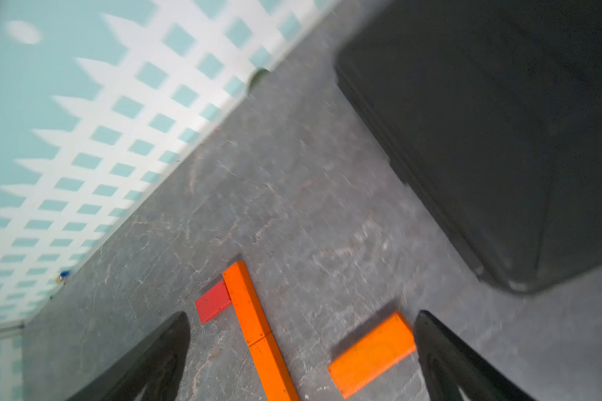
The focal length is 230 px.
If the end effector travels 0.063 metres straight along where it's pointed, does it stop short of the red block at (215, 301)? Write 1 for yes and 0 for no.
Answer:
1
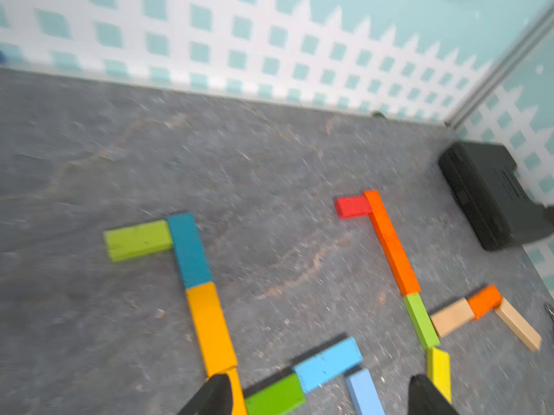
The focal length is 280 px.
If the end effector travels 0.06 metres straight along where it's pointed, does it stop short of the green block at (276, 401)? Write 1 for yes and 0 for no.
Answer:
1
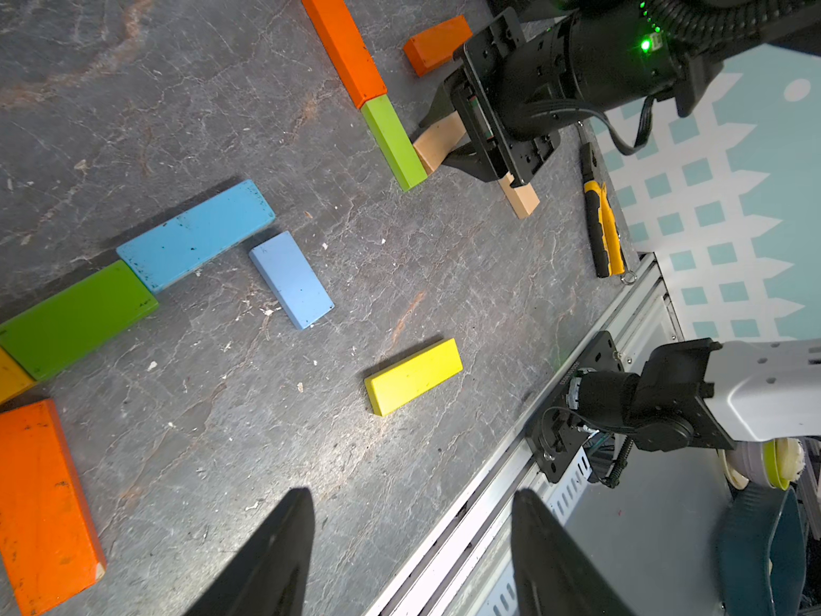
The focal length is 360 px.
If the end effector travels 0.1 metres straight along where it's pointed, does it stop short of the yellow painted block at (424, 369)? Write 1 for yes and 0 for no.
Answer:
1
